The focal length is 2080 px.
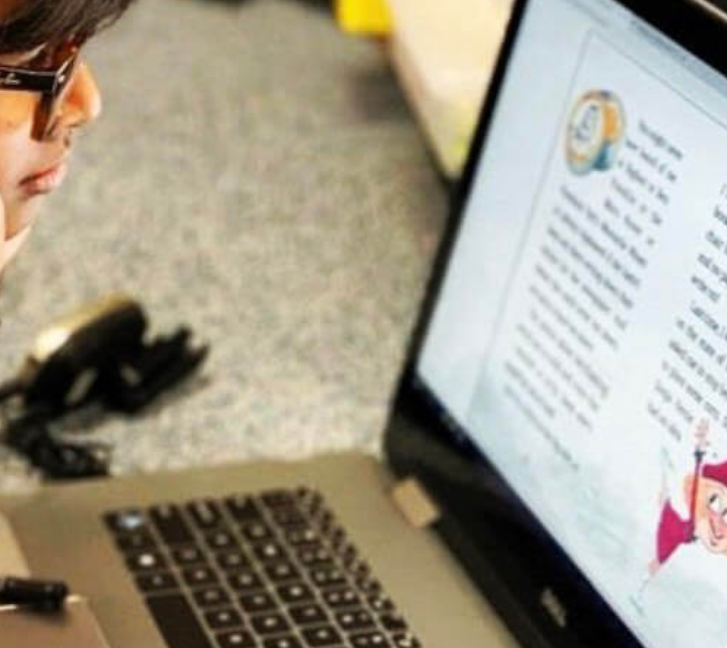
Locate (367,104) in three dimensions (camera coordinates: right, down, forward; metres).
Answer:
(0.00, -0.15, 1.40)

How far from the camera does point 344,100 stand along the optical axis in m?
1.40

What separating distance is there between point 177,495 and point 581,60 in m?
0.28

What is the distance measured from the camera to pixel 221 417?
3.50ft

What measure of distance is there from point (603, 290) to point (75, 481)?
282mm

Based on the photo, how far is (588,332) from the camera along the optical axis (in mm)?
876

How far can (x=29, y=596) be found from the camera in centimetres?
88

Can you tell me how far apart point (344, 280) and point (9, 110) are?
49 cm

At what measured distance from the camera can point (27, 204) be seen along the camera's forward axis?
2.59 feet

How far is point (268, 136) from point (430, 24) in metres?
0.19

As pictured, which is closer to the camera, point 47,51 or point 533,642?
point 47,51

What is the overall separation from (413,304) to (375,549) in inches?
10.5

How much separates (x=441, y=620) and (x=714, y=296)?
7.8 inches

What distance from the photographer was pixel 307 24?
150 centimetres

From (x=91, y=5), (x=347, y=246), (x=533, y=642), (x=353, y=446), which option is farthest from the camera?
(x=347, y=246)

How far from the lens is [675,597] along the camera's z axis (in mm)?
792

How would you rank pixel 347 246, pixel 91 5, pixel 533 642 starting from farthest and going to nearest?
pixel 347 246 → pixel 533 642 → pixel 91 5

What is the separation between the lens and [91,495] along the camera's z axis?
974 mm

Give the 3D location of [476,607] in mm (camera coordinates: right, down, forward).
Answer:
(49, 124, 908)

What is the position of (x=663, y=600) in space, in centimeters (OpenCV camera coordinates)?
(11, 11, 80)

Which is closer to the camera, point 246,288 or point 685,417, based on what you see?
point 685,417

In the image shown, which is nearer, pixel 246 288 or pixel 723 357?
pixel 723 357

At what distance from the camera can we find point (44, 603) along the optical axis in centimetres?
89
